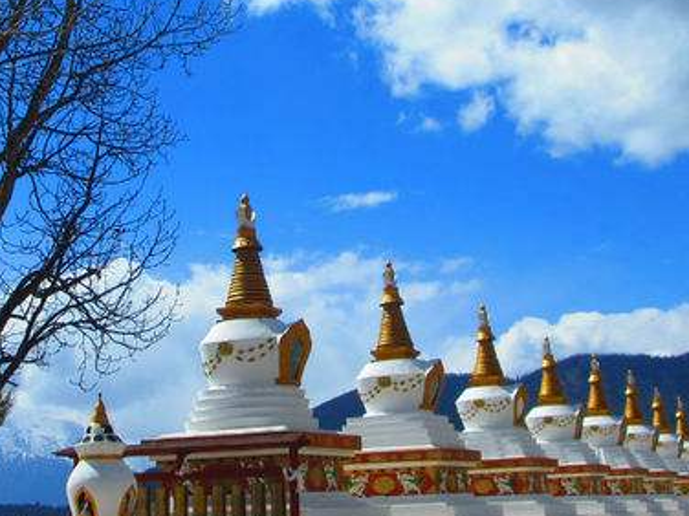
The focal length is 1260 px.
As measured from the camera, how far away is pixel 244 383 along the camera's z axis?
86.6ft

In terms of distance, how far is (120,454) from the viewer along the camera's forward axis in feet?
75.0

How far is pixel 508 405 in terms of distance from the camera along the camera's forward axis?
128 ft

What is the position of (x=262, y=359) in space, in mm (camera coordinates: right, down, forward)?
(-1711, 2122, 26465)

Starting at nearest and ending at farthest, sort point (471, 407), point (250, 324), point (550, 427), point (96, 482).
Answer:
point (96, 482) → point (250, 324) → point (471, 407) → point (550, 427)

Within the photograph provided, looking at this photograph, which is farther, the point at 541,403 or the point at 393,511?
the point at 541,403

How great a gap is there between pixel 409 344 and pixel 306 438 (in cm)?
1060

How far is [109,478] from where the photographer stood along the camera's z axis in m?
22.1

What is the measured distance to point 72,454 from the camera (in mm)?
23866

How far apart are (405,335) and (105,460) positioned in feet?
44.0

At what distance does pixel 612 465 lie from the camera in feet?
170

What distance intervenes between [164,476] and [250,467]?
1.70 m

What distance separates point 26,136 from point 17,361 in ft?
9.29

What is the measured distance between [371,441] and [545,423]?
16.1 metres

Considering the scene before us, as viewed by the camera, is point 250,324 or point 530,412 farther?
point 530,412

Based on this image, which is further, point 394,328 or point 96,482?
point 394,328

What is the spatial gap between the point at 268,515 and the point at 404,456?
8.31 meters

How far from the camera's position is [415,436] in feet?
104

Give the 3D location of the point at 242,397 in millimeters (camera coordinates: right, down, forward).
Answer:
(-2098, 2878, 26050)

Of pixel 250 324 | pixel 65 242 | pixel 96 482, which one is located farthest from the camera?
pixel 250 324

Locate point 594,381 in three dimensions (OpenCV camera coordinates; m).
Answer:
(11.45, 5.65, 58.90)

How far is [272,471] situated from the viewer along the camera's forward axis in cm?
2383

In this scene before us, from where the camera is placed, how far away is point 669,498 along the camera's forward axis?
5580 centimetres
